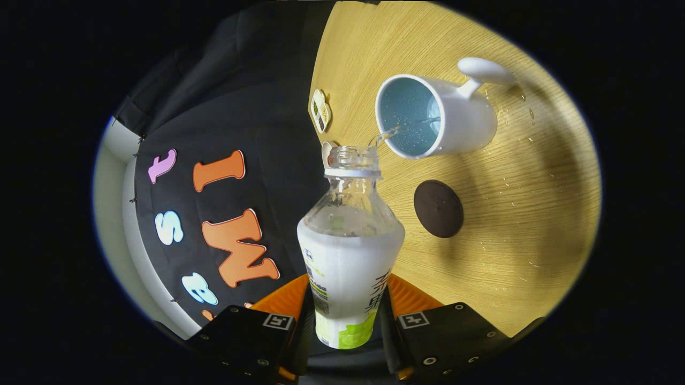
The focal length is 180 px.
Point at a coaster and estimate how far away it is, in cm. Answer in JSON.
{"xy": [438, 208], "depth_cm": 24.6}
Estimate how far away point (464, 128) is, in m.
0.098
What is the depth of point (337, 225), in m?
0.085
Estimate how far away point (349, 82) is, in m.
0.325
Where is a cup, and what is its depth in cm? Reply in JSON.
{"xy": [436, 115], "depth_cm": 15.6}
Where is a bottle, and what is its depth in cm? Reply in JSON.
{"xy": [350, 251], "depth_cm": 7.8}
